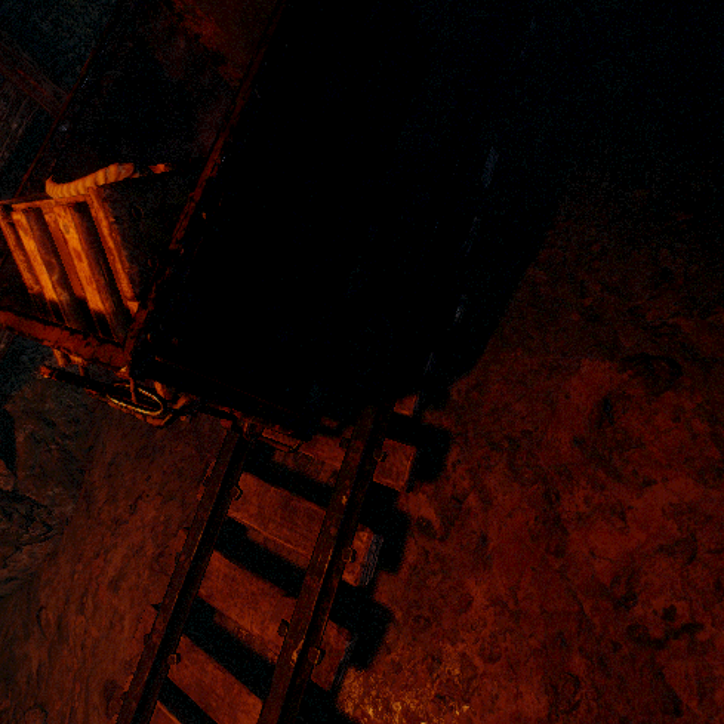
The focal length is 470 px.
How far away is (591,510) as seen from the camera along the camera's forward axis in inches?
79.9

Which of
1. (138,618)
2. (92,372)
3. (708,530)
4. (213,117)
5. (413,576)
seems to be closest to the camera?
(708,530)

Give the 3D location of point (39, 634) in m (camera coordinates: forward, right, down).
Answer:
(3.09, -2.15, 1.80)

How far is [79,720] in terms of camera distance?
2.74 m

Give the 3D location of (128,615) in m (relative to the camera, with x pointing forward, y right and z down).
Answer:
(2.83, -1.41, 1.51)

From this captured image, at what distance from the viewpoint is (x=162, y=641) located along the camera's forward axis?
2304 millimetres

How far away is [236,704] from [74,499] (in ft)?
6.46

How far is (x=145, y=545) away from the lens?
2.94 meters

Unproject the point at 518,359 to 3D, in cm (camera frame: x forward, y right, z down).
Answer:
(233, 73, -2)

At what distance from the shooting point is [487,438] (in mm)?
2333

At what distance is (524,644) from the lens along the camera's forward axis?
2009 mm

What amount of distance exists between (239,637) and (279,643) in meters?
0.47

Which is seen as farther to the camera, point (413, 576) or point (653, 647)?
point (413, 576)

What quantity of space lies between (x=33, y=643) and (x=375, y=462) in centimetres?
280

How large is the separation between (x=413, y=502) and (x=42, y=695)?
2.73 meters

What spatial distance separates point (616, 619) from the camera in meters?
1.93

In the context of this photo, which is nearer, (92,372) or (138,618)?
(138,618)

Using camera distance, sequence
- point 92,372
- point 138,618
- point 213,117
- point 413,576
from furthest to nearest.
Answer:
point 92,372 > point 138,618 > point 413,576 > point 213,117

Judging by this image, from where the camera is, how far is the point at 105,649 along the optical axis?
2.82 metres

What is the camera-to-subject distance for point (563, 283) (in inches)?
91.0

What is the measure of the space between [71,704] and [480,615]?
2529 mm

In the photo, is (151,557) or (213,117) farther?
(151,557)

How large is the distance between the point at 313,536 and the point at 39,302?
1.51m
